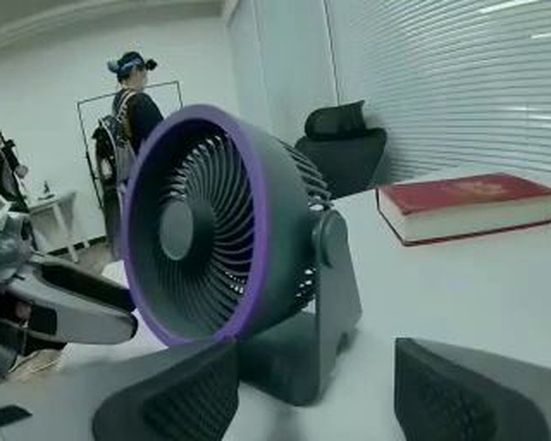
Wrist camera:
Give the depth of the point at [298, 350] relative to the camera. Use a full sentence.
From where the picture was taken, the point at [298, 350] is about 208 mm away.

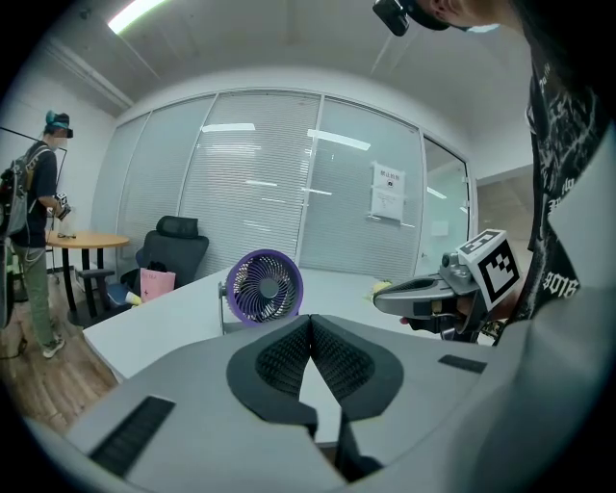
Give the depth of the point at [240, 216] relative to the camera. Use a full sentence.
From where the picture was taken, the point at [240, 216] is about 1070 mm away.

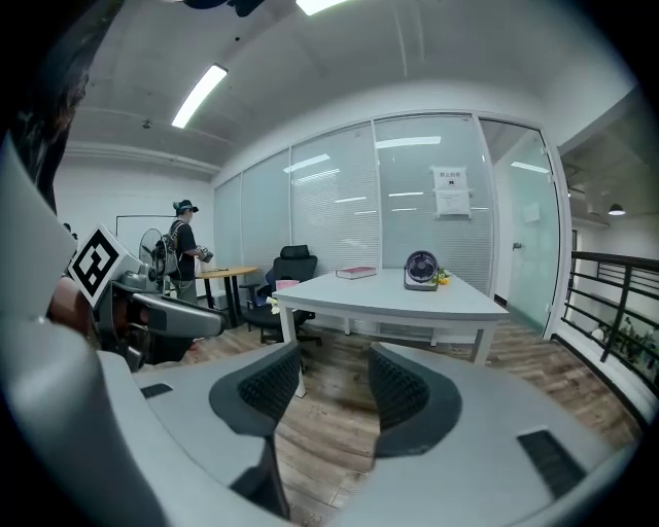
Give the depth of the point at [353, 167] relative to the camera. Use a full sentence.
From where the picture was taken, the point at [353, 167] is about 1528 mm away.

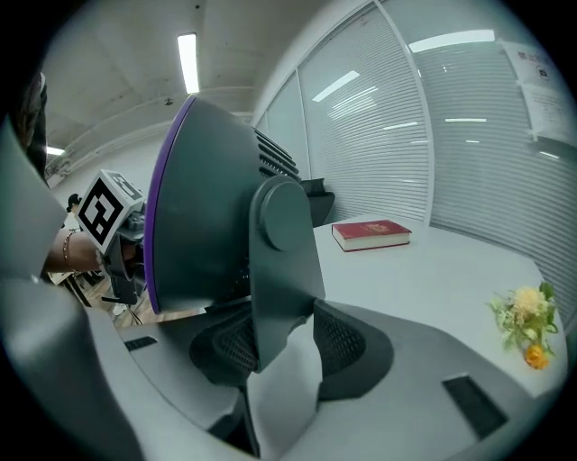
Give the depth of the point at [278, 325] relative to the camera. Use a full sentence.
From where the picture was taken, the point at [278, 325] is about 83 mm away.

